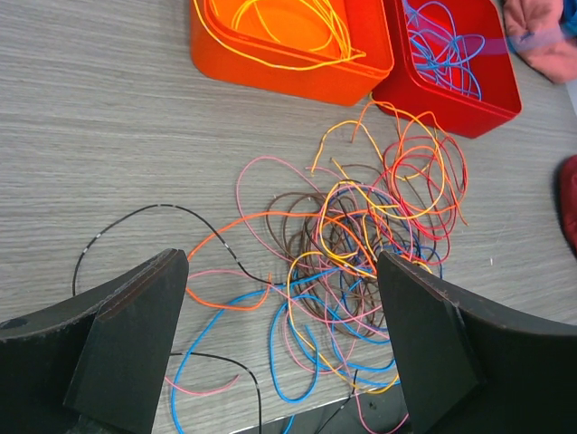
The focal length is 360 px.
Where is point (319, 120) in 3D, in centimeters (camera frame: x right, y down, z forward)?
(3.1, -9.6, 35.6)

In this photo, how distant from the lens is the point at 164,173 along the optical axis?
0.272 metres

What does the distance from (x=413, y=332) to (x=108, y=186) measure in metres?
0.227

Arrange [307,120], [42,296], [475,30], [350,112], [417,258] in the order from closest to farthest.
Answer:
[42,296] < [417,258] < [307,120] < [350,112] < [475,30]

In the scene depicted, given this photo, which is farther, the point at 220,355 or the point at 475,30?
the point at 475,30

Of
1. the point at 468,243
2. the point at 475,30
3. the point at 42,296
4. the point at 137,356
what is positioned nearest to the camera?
the point at 137,356

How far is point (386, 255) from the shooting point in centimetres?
14.0

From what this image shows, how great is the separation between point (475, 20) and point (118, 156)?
20.00 inches

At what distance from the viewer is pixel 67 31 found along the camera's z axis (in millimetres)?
268

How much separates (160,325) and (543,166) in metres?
0.610

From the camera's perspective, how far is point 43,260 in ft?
0.731

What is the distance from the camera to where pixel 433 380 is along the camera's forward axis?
9.5 cm

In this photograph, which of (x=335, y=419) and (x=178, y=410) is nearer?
(x=178, y=410)

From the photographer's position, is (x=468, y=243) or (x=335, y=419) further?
(x=468, y=243)

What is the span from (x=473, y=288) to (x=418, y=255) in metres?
0.104

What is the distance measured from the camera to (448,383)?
0.086m

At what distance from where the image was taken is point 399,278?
0.399ft

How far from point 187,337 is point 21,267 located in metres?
0.112

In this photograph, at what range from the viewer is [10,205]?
0.223 metres

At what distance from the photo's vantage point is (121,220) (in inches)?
9.82

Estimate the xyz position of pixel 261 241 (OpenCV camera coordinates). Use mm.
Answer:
(-22, 20, 292)

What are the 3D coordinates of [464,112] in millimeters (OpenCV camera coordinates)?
(202, -119, 405)

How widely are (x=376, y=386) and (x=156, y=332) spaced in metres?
0.247
